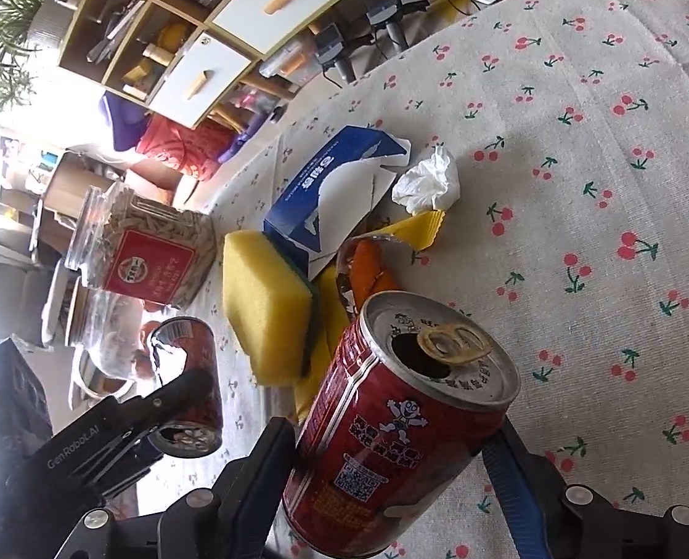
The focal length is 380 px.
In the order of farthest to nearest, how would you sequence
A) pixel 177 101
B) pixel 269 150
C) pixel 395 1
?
pixel 177 101 > pixel 395 1 > pixel 269 150

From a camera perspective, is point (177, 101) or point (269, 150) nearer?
point (269, 150)

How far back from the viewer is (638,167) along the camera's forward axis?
0.401 ft

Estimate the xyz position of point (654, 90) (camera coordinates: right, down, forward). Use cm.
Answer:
(14.2, -9.9, 12.0)

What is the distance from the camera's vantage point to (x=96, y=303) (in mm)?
365

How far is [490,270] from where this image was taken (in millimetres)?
162

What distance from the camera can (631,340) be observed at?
0.11 metres

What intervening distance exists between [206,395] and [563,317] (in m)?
0.18

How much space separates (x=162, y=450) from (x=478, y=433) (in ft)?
0.63

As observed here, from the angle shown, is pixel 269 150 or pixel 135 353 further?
pixel 135 353

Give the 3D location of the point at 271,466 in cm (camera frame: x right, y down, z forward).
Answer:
(-2.1, 5.0, 9.3)

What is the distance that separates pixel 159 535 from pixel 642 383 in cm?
15.3

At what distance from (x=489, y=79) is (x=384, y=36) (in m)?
0.91

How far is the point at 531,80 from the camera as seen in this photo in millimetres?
172

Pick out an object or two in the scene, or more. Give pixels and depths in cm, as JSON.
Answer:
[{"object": "opened can", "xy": [400, 435], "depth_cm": 8.4}]

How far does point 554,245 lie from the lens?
14.3cm

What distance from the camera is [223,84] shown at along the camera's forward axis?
3.355 ft

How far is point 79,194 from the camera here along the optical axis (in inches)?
62.50
